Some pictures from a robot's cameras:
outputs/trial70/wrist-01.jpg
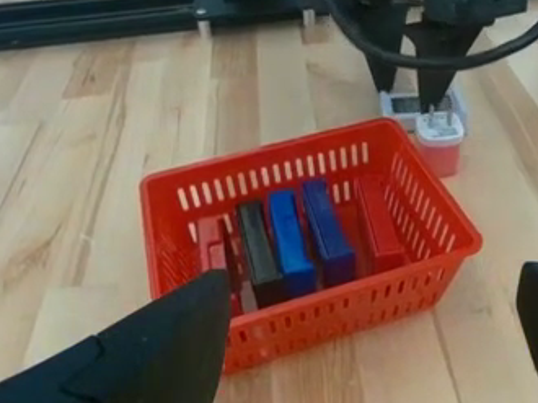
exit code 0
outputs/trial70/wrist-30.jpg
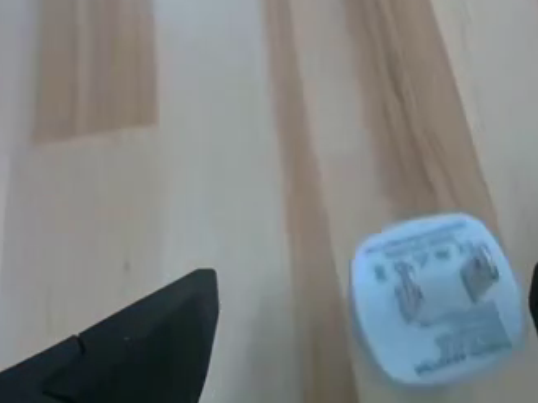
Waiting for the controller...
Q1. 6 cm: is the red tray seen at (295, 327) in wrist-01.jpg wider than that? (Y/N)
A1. Y.

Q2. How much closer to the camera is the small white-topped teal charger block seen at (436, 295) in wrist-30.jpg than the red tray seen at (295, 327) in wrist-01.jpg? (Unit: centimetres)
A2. 15.2 cm.

